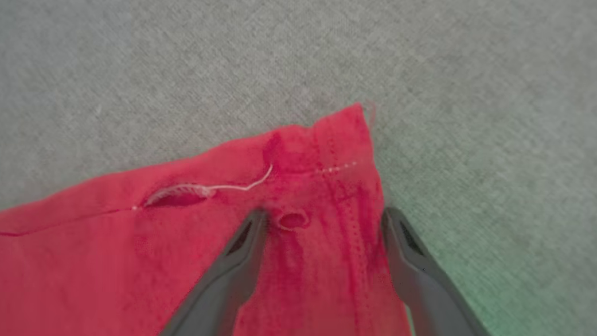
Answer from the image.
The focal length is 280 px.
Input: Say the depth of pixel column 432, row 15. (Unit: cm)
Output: about 11.7 cm
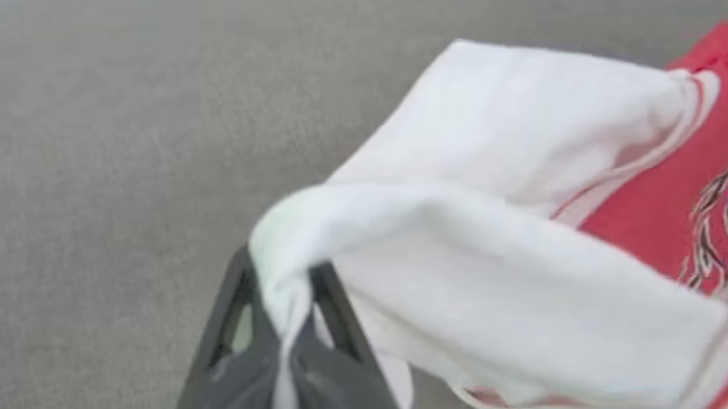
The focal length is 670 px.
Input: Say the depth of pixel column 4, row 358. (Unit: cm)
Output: about 25.1 cm
